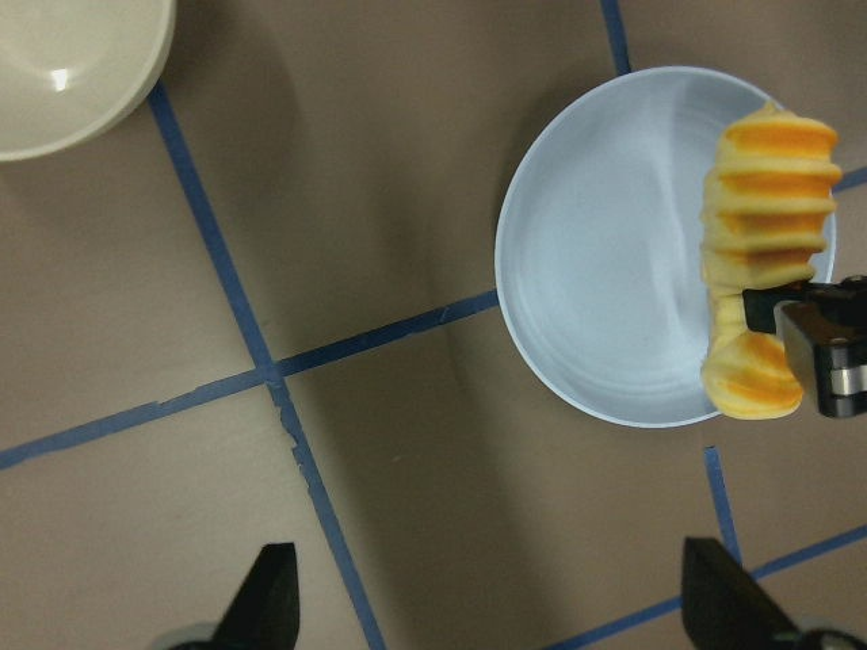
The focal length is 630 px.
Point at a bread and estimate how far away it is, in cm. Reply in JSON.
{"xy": [768, 183], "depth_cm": 27.7}
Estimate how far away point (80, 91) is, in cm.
29.9
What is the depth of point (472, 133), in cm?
34.6
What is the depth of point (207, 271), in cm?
33.9
